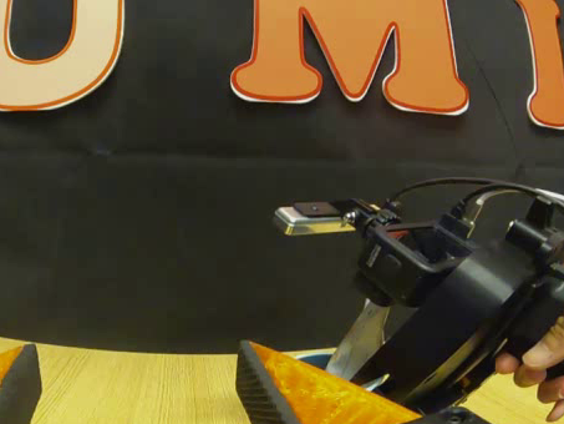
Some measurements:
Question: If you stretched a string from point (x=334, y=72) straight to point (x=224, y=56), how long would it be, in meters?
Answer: Just about 0.145 m.

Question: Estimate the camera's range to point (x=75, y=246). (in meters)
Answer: Point (x=75, y=246) sits about 0.481 m away.

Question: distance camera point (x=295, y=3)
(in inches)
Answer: About 18.3 in from the camera.

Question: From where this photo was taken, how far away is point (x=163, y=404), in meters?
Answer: 0.451 m from the camera.

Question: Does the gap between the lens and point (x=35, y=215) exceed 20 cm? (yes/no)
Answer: yes

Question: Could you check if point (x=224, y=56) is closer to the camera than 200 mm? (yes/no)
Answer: no

